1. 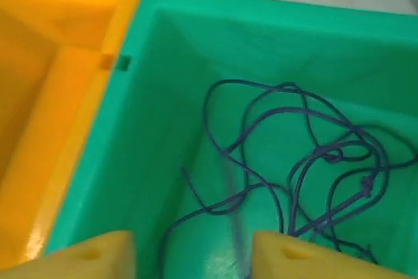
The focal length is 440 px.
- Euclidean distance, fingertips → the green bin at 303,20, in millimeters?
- 86 millimeters
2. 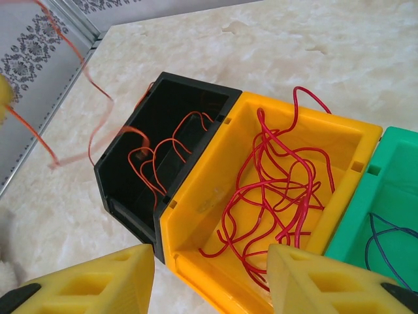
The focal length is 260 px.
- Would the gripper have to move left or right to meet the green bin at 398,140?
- right
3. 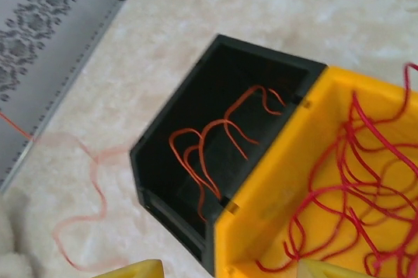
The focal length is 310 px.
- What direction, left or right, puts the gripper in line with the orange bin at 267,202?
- right
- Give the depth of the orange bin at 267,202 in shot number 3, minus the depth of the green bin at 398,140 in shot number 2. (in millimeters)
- 53 millimeters
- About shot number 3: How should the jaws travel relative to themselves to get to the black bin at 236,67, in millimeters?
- right by 8 millimeters, then up by 24 millimeters, then forward by 240 millimeters
